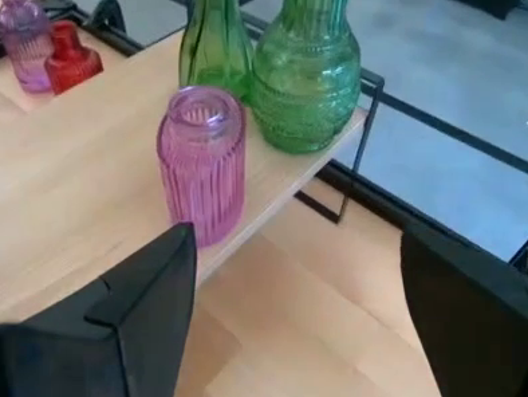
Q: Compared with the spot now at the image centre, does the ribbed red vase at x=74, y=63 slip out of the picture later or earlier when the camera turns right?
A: earlier
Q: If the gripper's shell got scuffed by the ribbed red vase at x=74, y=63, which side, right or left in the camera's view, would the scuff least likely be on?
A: right
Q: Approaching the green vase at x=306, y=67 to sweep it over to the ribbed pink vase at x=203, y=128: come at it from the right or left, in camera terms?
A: right
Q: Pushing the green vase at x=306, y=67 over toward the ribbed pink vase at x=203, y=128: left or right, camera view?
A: left
